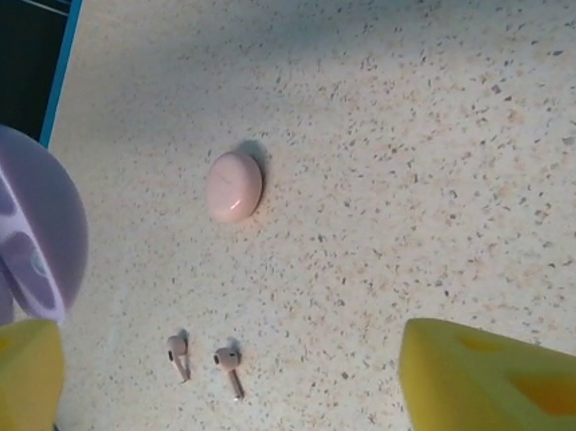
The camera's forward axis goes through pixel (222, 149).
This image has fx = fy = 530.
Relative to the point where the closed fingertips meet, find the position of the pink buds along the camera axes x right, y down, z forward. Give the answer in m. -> 0.004, 0.102, 0.240
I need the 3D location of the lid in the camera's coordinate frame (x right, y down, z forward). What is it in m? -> -0.040, 0.015, 0.106
